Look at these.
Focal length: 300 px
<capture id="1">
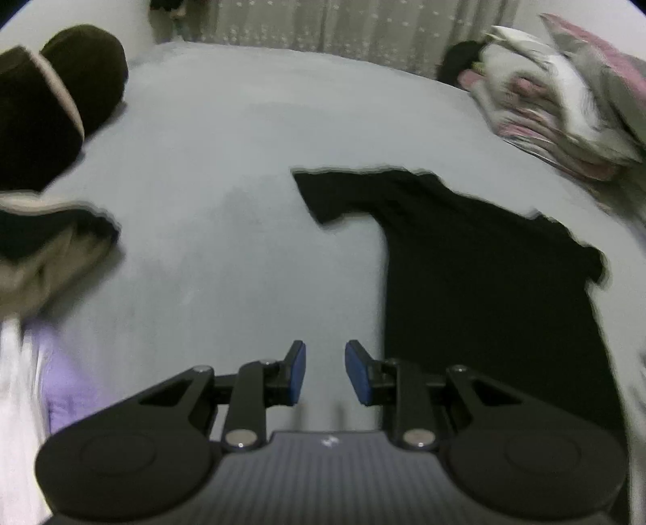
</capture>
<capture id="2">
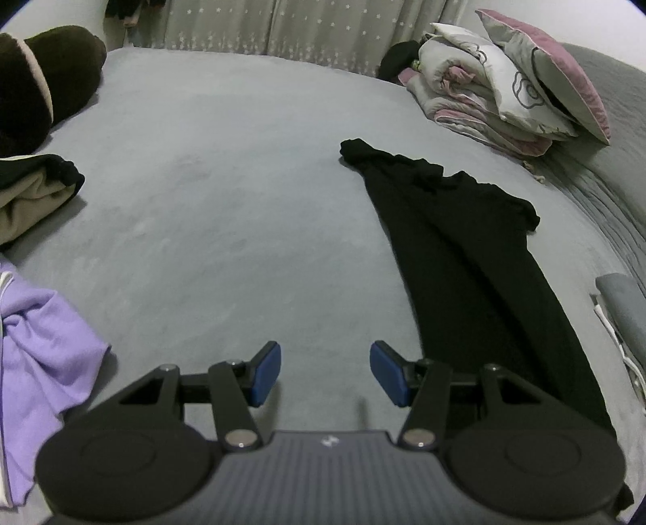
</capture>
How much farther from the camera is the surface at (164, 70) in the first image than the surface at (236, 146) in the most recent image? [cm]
29.2 centimeters

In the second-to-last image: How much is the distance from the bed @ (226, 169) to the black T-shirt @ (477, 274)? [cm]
~33.0 centimeters

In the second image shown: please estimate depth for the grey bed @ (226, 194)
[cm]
~29.9 centimeters

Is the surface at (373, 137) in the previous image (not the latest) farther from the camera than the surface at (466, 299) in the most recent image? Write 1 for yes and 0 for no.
1

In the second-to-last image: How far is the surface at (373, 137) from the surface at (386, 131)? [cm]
~6.2 centimeters

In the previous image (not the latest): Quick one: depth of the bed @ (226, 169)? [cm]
~35.5 centimeters

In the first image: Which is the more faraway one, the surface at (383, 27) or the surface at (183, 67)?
the surface at (383, 27)

